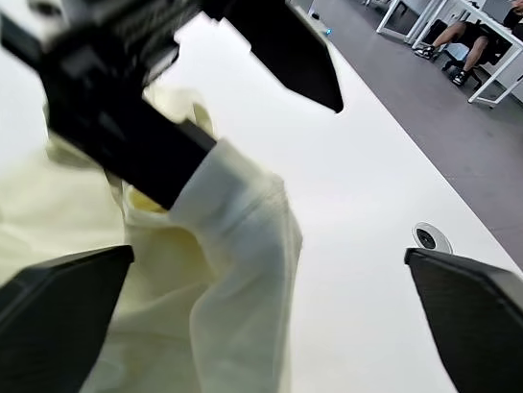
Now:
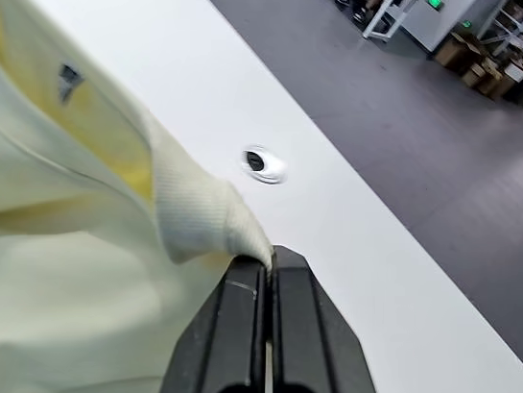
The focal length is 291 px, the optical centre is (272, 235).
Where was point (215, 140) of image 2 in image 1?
[394, 217]
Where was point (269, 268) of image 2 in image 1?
moved
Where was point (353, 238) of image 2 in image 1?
hidden
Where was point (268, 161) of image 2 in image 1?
[439, 243]
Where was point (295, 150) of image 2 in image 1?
[457, 231]
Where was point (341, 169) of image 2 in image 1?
[499, 254]
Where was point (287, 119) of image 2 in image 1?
[446, 200]
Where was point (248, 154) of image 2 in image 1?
[419, 231]
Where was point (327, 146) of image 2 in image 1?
[484, 229]
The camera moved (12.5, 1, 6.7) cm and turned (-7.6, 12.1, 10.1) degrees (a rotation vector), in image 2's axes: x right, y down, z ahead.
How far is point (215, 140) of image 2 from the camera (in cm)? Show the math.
Same point in image 1: (394, 217)
Lens distortion: small
With the camera's turn undone = (394, 217) rotated by (7.6, -12.1, -10.1) degrees = (321, 165)
Shift in x = 321 - 215 = 106 px
Pixels from centre = 321 - 272 = 49 px
Depth = (focal length * move right - pixels from centre * move ahead) / shift = (291 * 12.5 - 49 * 6.7) / 106 = (3637.5 - 328.3) / 106 = 3309.2 / 106 = 31.2 cm
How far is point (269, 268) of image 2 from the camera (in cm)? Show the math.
Same point in image 1: it moved, so can't triangulate
Depth by eye: about 8.0 cm
